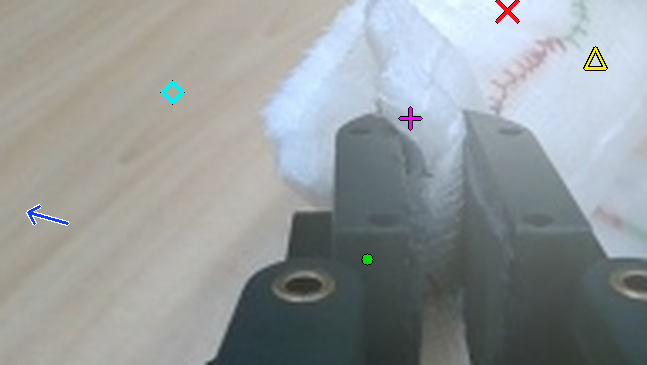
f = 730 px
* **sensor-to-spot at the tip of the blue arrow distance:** 9.2 inches
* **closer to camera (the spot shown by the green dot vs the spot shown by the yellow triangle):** the spot shown by the green dot
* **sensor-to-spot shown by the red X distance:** 5.4 inches
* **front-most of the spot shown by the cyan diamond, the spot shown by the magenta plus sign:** the spot shown by the magenta plus sign
